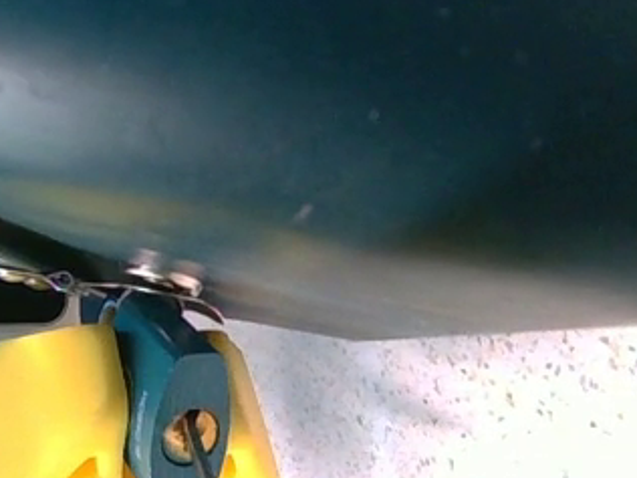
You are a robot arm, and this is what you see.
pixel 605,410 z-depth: 186mm.
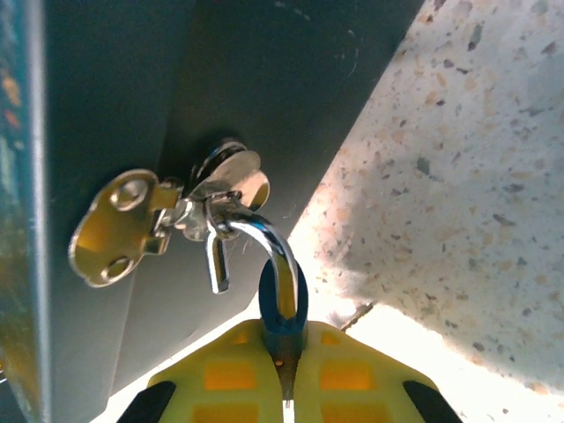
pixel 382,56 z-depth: 78mm.
